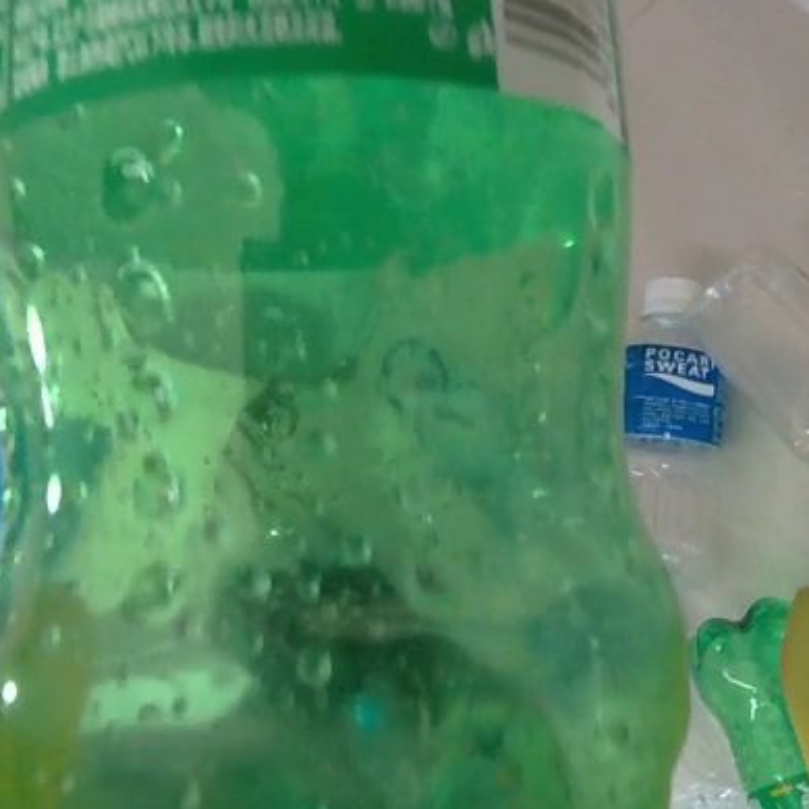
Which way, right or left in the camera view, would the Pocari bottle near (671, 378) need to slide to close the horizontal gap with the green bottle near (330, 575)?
Left
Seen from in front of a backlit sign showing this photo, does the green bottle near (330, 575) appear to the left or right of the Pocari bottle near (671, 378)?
Left
